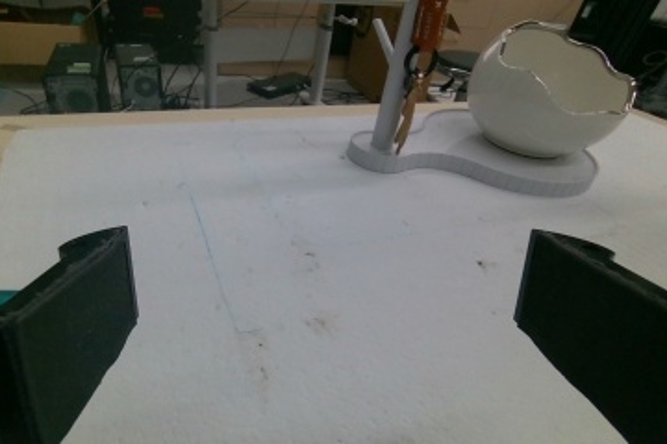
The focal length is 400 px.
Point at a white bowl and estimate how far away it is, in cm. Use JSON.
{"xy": [551, 97], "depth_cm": 32.7}
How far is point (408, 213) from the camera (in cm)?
30.4
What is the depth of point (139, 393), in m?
0.171
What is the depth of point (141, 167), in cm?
31.9
